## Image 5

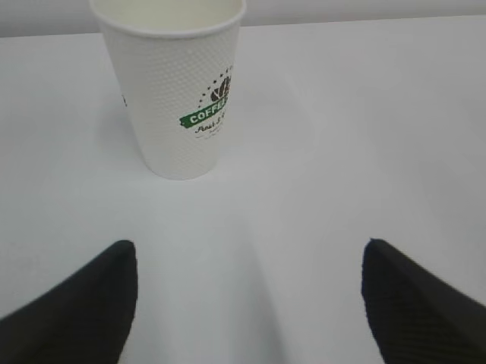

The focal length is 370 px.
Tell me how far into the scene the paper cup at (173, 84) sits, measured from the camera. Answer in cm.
The range from the camera to the paper cup at (173, 84) is 20.5 centimetres.

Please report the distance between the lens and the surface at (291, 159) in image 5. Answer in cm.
The surface at (291, 159) in image 5 lies at roughly 29.4 centimetres from the camera.

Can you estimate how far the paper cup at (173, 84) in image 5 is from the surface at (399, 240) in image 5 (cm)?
Going straight from the surface at (399, 240) in image 5 to the paper cup at (173, 84) in image 5 covers 17.1 centimetres.

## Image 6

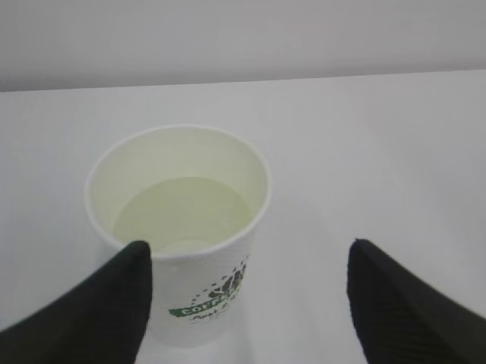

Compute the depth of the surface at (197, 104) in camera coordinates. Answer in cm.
The surface at (197, 104) has a depth from the camera of 43.8 centimetres.

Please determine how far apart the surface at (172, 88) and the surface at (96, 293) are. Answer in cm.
The direct distance between the surface at (172, 88) and the surface at (96, 293) works out to 40.3 centimetres.

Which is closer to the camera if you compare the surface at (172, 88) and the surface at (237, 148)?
In this photo, of the surface at (172, 88) and the surface at (237, 148), the one closer to the camera is the surface at (237, 148).

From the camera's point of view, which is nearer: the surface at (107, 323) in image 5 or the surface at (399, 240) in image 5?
Looking at the surface at (107, 323) in image 5 and the surface at (399, 240) in image 5, what sits nearer the lens is the surface at (107, 323) in image 5.

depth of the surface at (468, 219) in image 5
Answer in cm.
The surface at (468, 219) in image 5 appears at a camera distance of 25.8 centimetres.

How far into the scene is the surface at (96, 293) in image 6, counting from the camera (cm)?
The distance between the lens and the surface at (96, 293) in image 6 is 8.6 centimetres.

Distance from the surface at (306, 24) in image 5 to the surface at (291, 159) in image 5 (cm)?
The distance from the surface at (291, 159) in image 5 to the surface at (306, 24) in image 5 is 27.4 centimetres.

